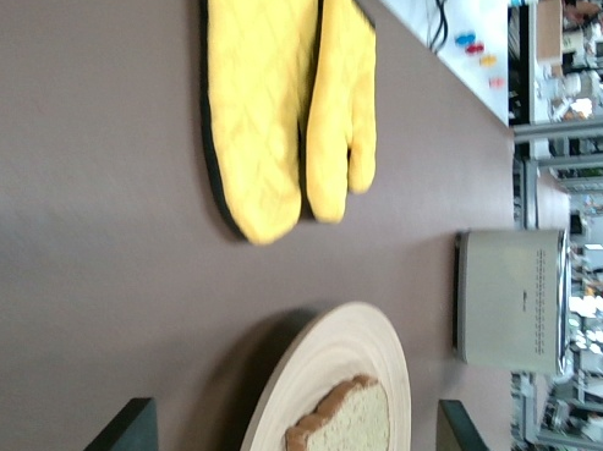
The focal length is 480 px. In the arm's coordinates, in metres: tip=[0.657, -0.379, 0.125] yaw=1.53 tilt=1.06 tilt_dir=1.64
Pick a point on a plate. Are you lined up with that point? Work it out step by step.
Plate: at (351, 341)
Spot straight below the gripper: (65, 380)
Gap right in the picture ~ 0.243 m
Gap up in the picture ~ -0.020 m, ignoring height (the point only appears above the landing spot because of the viewpoint)
Picture right, in the arm's axes = (cos(yaw), sin(yaw)) = (cos(1.53), sin(1.53)) = (0.041, 0.999)
Picture up, in the arm's axes = (-sin(yaw), cos(yaw)) = (-0.999, 0.041)
Move = gap right * picture right + gap up * picture up = 0.243 * (0.041, 0.999) + (-0.020) * (-0.999, 0.041) = (0.030, 0.242) m
Target = tip + move = (0.657, -0.379) + (0.030, 0.242) = (0.687, -0.137) m
Length of the move = sqrt(0.030**2 + 0.242**2) = 0.244 m
Lined up (within 0.02 m)? 0.244 >= 0.02, so no
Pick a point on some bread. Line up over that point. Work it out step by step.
Bread: at (338, 445)
Spot straight below the gripper: (65, 380)
Gap right in the picture ~ 0.206 m
Gap up in the picture ~ -0.101 m
Picture right, in the arm's axes = (cos(yaw), sin(yaw)) = (cos(1.53), sin(1.53)) = (0.041, 0.999)
Picture up, in the arm's axes = (-sin(yaw), cos(yaw)) = (-0.999, 0.041)
Move = gap right * picture right + gap up * picture up = 0.206 * (0.041, 0.999) + (-0.101) * (-0.999, 0.041) = (0.109, 0.202) m
Target = tip + move = (0.657, -0.379) + (0.109, 0.202) = (0.766, -0.177) m
Length of the move = sqrt(0.109**2 + 0.202**2) = 0.230 m
Lined up before moving (within 0.02 m)? 0.230 >= 0.02, so no
